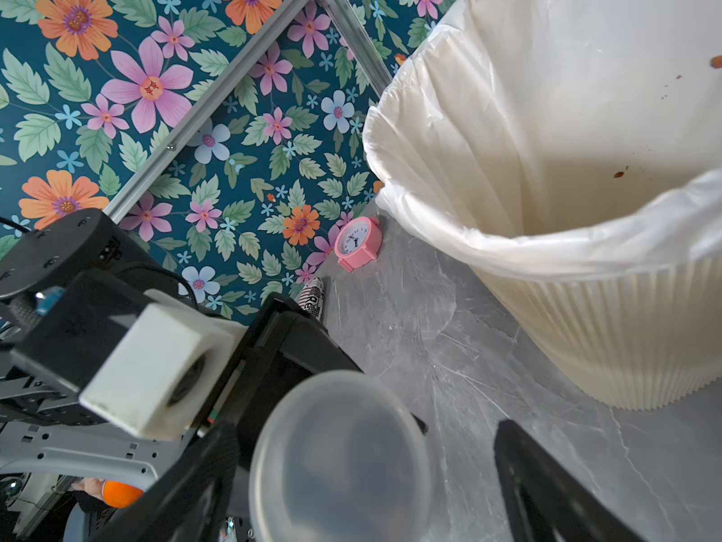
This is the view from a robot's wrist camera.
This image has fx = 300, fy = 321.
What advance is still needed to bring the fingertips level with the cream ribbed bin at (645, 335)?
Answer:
~2.8 inches
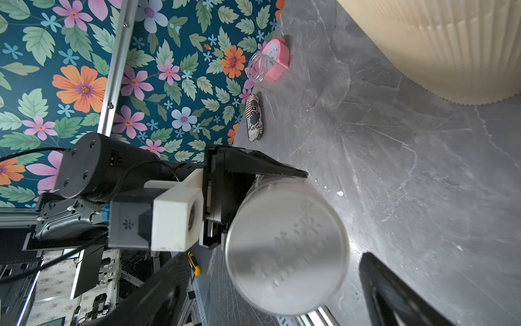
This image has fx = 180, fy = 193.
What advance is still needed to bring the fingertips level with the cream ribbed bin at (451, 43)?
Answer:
~4.1 inches
